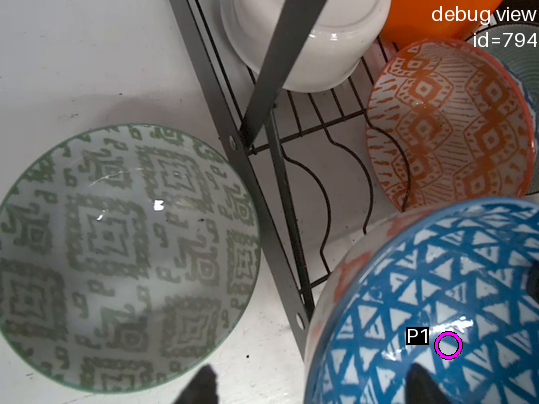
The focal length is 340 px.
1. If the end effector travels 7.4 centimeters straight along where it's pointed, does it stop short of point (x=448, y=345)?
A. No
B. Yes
A
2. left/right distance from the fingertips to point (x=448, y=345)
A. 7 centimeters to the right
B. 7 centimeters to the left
A
